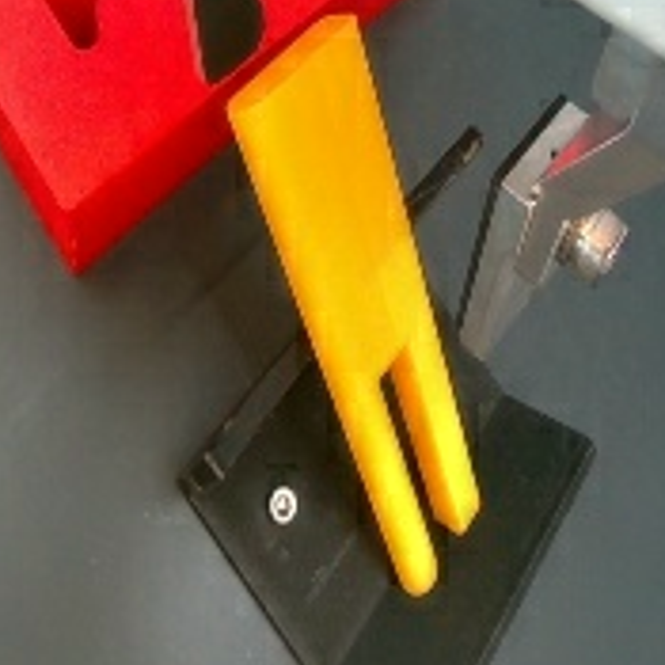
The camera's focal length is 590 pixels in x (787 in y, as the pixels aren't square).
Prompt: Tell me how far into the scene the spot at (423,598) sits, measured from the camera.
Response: 22.3 centimeters

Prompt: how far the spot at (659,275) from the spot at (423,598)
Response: 19.6 centimeters

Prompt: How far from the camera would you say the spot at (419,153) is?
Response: 27.9 centimeters

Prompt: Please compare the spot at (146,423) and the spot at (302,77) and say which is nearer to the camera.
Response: The spot at (302,77)

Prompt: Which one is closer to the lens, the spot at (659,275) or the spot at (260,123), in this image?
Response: The spot at (260,123)

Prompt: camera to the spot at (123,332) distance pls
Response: 21.9 centimeters

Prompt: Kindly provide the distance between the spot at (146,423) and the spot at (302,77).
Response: 11.9 centimeters

